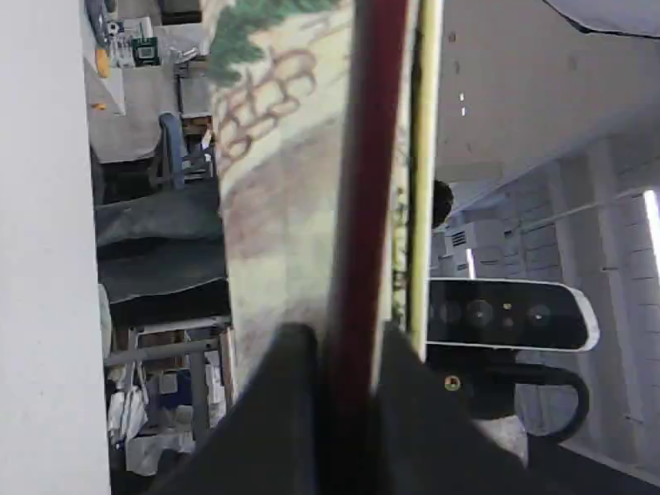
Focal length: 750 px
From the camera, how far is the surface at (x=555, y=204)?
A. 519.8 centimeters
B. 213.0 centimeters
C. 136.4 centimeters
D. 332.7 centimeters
A
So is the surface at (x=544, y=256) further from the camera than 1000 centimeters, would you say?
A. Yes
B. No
B
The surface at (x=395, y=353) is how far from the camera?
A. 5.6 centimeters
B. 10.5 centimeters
B
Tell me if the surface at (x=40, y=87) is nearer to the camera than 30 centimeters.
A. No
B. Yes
A
